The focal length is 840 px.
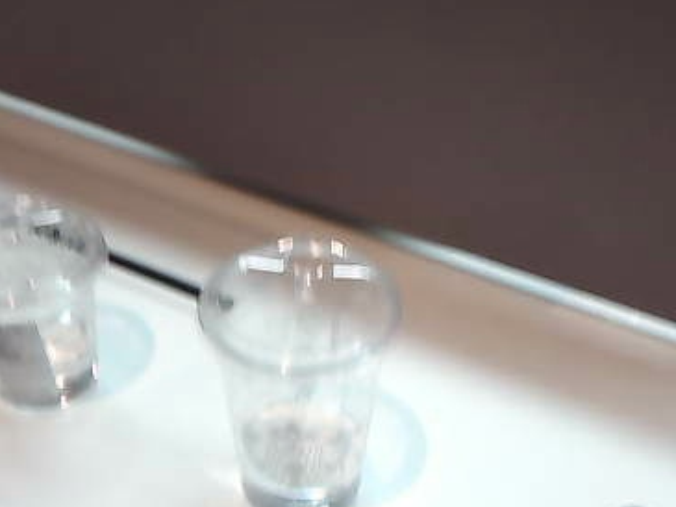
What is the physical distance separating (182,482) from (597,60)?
0.346m

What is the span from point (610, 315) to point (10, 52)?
56.5cm

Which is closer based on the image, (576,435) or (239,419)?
(239,419)

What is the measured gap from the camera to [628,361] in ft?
1.908

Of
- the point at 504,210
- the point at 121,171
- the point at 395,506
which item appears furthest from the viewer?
the point at 121,171

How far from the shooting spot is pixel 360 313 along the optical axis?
0.399 metres

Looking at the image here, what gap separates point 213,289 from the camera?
1.328 feet

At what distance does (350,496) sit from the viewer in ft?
1.520

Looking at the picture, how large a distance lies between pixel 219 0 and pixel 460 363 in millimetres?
309

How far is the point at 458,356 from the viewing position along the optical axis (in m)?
0.582

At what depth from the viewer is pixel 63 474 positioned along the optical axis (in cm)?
49.5

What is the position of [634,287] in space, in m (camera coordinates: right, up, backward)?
(0.205, -0.024, -0.572)

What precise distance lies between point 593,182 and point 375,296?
0.211 metres

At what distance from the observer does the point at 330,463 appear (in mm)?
426

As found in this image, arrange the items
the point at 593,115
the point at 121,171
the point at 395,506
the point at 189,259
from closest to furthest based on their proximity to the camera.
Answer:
the point at 395,506, the point at 593,115, the point at 189,259, the point at 121,171

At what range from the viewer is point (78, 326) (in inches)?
20.01

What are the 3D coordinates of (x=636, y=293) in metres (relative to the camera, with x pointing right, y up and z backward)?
(0.207, -0.027, -0.573)

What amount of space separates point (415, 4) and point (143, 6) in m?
0.234

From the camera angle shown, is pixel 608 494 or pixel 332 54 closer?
pixel 608 494

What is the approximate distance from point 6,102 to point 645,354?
2.137 ft

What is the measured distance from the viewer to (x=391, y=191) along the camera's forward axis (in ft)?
2.097

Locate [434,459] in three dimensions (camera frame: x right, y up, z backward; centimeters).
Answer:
(5.9, -12.6, -50.6)

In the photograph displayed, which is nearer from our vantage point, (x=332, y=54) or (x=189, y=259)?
(x=332, y=54)
